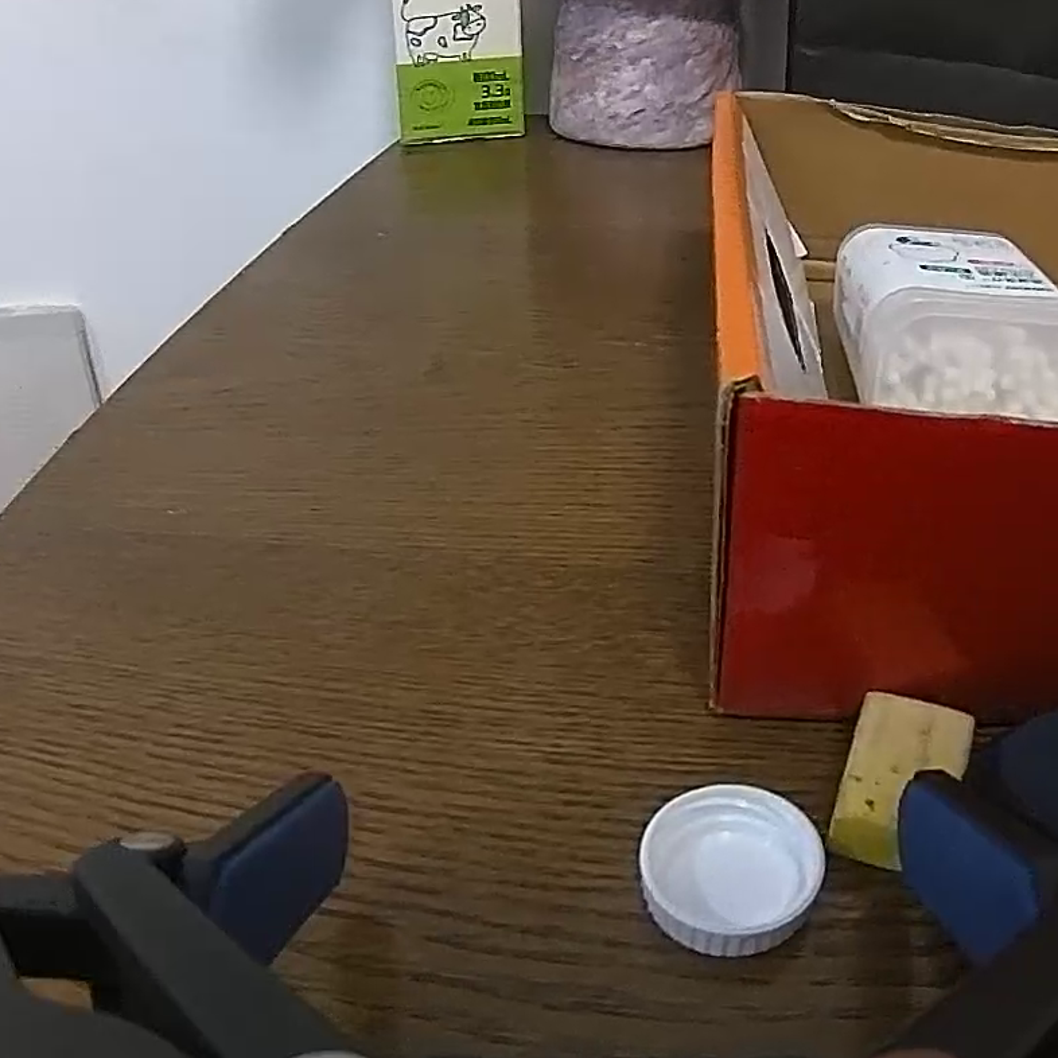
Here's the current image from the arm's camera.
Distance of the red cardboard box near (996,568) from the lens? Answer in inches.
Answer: 6.5
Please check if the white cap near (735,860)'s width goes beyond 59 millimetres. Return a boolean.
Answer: false
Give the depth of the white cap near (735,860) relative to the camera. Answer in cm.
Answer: 15.8
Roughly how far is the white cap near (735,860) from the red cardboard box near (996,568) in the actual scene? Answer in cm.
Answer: 6.6
